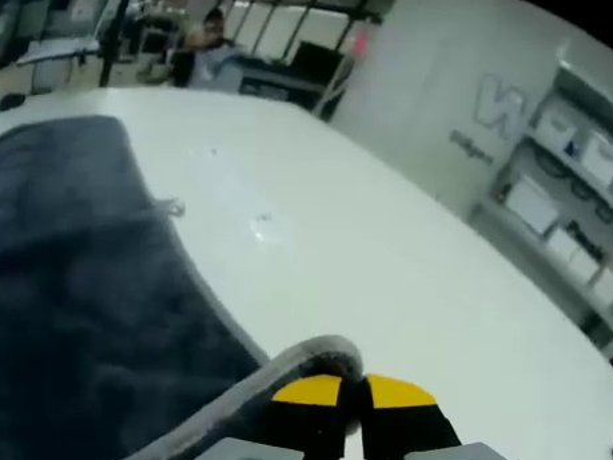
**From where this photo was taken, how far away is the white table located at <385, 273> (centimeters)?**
37.6

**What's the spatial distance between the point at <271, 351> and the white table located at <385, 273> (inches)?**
8.3

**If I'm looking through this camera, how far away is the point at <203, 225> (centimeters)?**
32.4

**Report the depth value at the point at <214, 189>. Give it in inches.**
15.5

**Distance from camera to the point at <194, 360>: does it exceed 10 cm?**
yes

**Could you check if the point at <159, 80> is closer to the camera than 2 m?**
no

